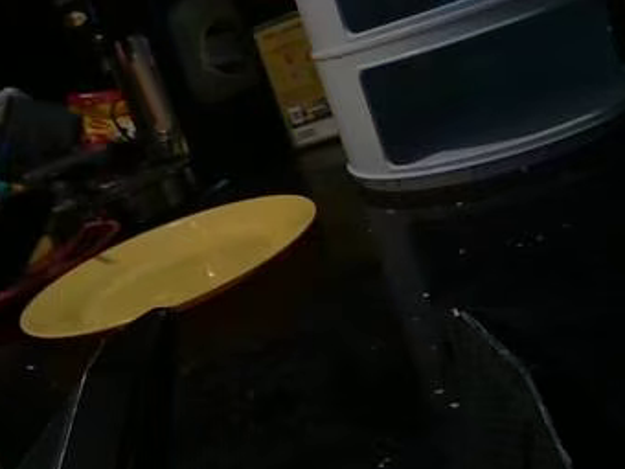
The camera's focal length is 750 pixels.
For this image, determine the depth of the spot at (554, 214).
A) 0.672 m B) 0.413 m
B
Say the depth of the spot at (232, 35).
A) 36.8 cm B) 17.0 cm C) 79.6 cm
C
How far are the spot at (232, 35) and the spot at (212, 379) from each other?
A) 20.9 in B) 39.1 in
A
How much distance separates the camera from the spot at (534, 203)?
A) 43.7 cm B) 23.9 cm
A
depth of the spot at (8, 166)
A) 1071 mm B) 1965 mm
A
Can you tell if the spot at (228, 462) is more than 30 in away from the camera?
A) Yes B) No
B
